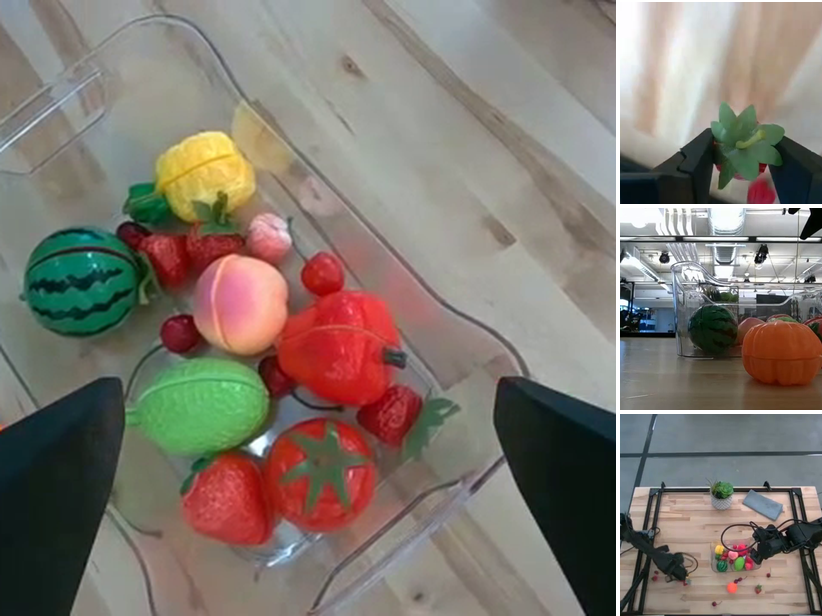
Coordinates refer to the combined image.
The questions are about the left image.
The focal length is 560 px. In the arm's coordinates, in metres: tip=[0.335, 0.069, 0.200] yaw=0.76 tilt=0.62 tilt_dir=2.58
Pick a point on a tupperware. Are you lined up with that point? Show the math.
Tupperware: pixel (35, 129)
Going straight down, the gripper lands at: (354, 427)
Gap right in the picture ~ -0.213 m
Gap up in the picture ~ 0.201 m
Picture right, in the arm's axes = (cos(yaw), sin(yaw)) = (cos(0.76), sin(0.76)) = (0.725, 0.689)
Picture up, in the arm's axes = (-sin(yaw), cos(yaw)) = (-0.689, 0.725)
Move = gap right * picture right + gap up * picture up = -0.213 * (0.725, 0.689) + 0.201 * (-0.689, 0.725) = (-0.293, -0.001) m
Target = tip + move = (0.335, 0.069) + (-0.293, -0.001) = (0.042, 0.068) m
Distance to move = sqrt((-0.293)**2 + (-0.001)**2) = 0.293 m
Lined up (within 0.02 m)? 0.293 >= 0.02, so no
